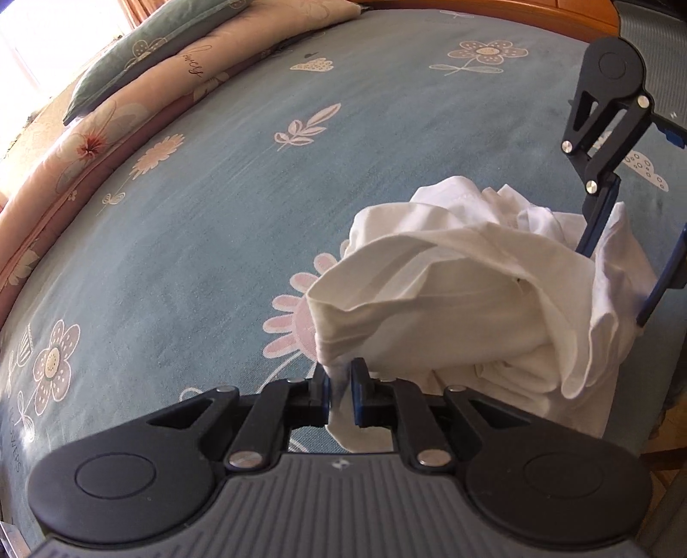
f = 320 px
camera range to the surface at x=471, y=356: 0.133 m.
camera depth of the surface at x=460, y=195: 0.208 m.
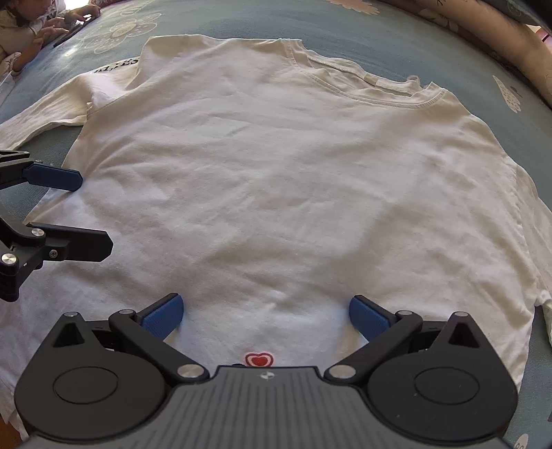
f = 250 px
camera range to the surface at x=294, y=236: 0.159 m.
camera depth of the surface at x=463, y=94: 0.236 m.
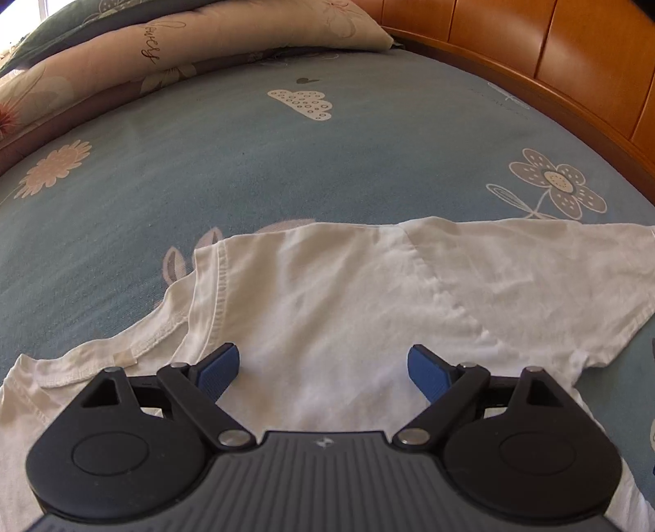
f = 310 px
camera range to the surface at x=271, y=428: 0.136 m.
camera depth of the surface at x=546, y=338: 0.161 m.
